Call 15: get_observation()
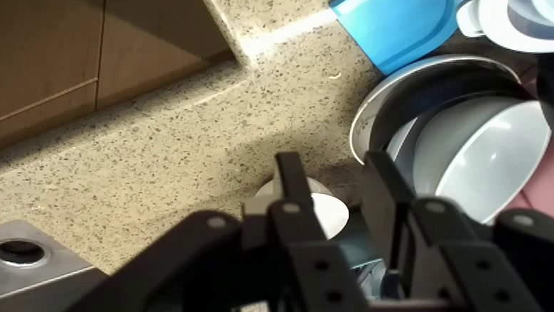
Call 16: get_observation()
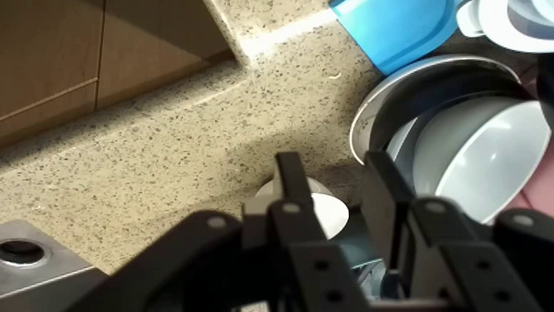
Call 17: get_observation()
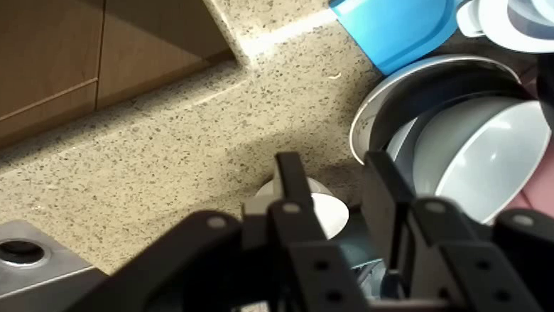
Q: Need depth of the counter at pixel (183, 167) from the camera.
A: 595 millimetres
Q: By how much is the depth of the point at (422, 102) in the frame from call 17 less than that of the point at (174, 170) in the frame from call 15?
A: 116 millimetres
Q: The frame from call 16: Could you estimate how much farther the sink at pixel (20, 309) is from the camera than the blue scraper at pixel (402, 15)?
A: 588 millimetres
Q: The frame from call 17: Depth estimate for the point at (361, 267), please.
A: 650 millimetres
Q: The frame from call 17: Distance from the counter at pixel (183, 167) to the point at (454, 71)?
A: 304 millimetres
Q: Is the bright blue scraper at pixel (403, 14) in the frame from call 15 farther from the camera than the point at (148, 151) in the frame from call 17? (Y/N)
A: N
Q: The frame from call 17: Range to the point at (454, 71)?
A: 489 millimetres
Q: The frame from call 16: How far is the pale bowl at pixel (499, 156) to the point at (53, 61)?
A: 547 millimetres
